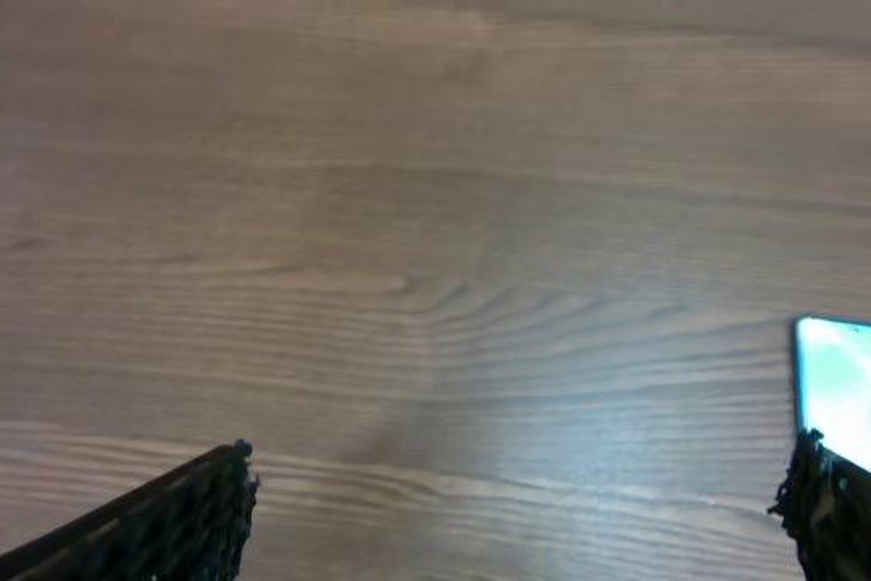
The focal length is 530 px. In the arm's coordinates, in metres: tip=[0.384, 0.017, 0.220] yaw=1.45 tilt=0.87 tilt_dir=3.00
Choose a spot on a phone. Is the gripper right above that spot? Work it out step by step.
Phone: pixel (858, 362)
Spot straight below the gripper: (487, 505)
Offset right in the picture: about 0.234 m
Offset up in the picture: about 0.086 m
Picture right, in the arm's axes = (cos(yaw), sin(yaw)) = (cos(1.45), sin(1.45)) = (0.121, 0.993)
Picture up, in the arm's axes = (-sin(yaw), cos(yaw)) = (-0.993, 0.121)
Move = offset right * picture right + offset up * picture up = 0.234 * (0.121, 0.993) + 0.086 * (-0.993, 0.121) = (-0.057, 0.243) m
Goal = tip + move = (0.384, 0.017) + (-0.057, 0.243) = (0.327, 0.260) m
Distance to move = sqrt((-0.057)^2 + 0.243^2) = 0.250 m
Lined up (within 0.02 m)? 0.250 >= 0.02, so no
